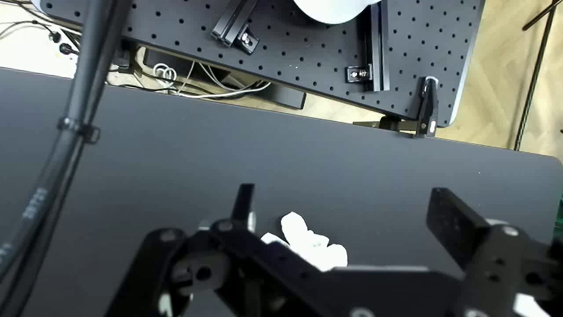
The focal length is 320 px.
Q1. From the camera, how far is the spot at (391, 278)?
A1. Estimated at 0.093 m.

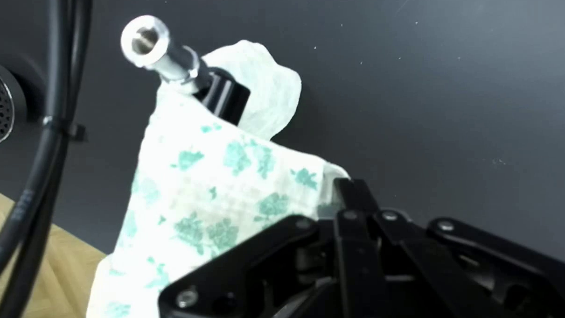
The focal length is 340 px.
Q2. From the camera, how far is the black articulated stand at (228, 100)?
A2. Estimated at 0.155 m.

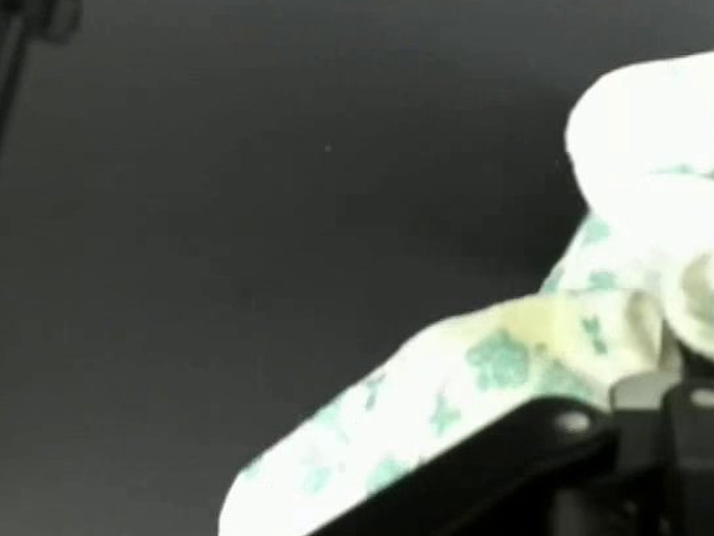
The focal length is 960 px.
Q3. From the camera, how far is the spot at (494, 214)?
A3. Estimated at 0.286 m.

